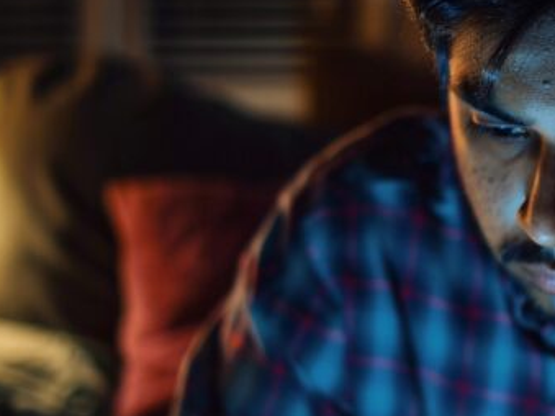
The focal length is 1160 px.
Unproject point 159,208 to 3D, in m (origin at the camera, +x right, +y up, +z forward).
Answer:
(-0.14, 0.00, 1.46)

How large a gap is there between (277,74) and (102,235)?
55.9 inches

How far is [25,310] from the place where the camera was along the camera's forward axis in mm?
1594

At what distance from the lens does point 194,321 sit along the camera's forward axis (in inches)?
54.6

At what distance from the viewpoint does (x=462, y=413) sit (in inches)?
39.1

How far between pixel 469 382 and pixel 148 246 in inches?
22.0

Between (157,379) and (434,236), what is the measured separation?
49 centimetres

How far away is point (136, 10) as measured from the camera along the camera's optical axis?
3049 millimetres

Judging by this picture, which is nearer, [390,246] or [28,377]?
[390,246]

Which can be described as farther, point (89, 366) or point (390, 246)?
point (89, 366)

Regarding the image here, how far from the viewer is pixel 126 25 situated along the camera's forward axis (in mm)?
3048

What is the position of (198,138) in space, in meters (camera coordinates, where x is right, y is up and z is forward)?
(-0.11, 0.09, 1.60)

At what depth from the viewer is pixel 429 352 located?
1.01 metres

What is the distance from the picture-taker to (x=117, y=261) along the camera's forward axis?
1.58 m

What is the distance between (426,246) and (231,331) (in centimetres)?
19

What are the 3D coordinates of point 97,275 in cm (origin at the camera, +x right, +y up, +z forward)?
(-24, -9, 157)

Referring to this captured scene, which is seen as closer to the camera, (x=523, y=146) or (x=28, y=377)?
(x=523, y=146)

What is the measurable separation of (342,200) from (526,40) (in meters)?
0.33

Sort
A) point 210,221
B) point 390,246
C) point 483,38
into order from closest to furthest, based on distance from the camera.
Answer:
point 483,38 → point 390,246 → point 210,221

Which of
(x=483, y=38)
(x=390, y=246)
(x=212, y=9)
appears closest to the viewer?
(x=483, y=38)

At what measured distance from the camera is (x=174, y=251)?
1416 millimetres

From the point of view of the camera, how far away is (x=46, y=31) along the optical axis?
10.1 feet

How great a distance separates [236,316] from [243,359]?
5 cm
